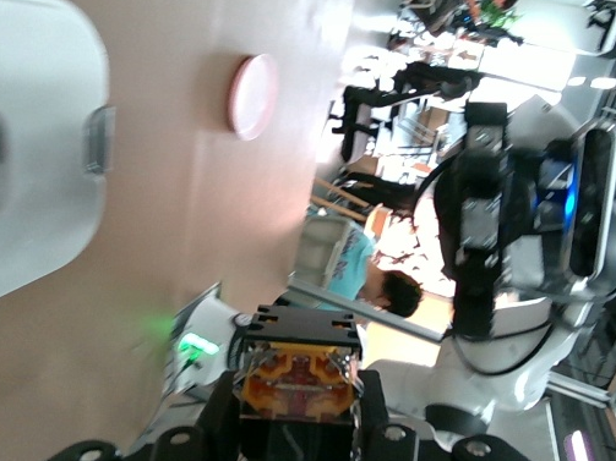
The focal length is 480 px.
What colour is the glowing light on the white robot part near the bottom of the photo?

Green.

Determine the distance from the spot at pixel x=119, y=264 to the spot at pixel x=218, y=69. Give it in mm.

approximately 383 mm

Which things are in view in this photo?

The view includes a tan tabletop, a pinkish disc, a white object with a metal fitting, robot arm equipment, a person in a teal shirt, and a cluttered room in the background.

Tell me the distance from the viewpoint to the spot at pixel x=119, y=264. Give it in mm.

approximately 771 mm

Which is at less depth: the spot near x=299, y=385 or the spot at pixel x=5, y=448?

the spot near x=299, y=385

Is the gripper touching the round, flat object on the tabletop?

No, it is not.

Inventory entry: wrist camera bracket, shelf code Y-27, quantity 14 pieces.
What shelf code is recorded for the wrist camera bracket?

The recorded shelf code is Y-27.

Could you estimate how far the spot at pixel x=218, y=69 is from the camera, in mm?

approximately 856 mm

